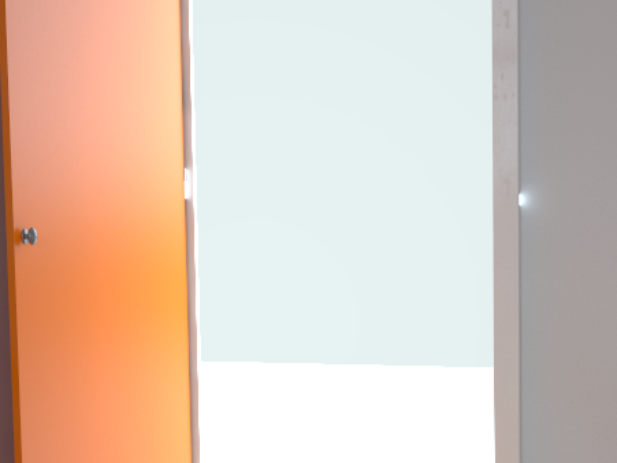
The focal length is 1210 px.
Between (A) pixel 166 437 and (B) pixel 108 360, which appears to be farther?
(A) pixel 166 437

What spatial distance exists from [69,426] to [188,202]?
0.88 meters

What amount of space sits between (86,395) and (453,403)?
11.0 meters

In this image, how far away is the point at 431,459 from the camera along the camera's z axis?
1069cm

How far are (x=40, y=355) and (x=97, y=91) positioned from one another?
698mm

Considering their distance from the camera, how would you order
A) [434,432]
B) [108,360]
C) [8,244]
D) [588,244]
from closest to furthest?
[8,244], [108,360], [588,244], [434,432]

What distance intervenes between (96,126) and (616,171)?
134 cm

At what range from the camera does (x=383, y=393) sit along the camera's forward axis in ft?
47.2

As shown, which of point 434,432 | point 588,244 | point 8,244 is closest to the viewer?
point 8,244

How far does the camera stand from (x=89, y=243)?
2.97m

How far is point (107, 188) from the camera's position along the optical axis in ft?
10.0

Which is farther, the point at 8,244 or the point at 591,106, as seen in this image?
the point at 591,106

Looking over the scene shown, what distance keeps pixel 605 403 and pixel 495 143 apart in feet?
2.44

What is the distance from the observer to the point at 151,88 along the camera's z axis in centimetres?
330

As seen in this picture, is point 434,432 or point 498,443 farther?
point 434,432

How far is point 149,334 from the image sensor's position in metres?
3.27

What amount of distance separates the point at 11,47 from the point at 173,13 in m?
0.84

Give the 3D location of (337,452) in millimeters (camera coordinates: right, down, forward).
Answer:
(261, 2013, 11010)

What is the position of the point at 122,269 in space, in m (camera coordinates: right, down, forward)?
(-0.48, 0.10, 3.13)

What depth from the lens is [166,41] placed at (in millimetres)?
3387

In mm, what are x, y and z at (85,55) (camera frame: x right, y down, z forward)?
(-548, -432, 2970)

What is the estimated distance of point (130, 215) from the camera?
3.18 meters

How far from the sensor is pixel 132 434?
316 cm
